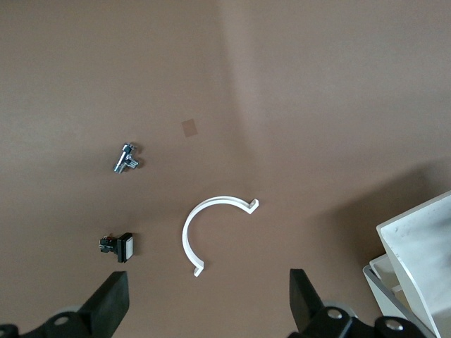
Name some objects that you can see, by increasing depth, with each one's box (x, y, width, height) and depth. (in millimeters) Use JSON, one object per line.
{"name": "white plastic bin", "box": [377, 192, 74, 146], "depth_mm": 457}
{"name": "white plastic bin", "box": [363, 265, 72, 73], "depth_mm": 504}
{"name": "black electrical connector", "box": [99, 232, 34, 31], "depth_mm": 532}
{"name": "white plastic bin", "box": [369, 254, 43, 61], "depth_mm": 562}

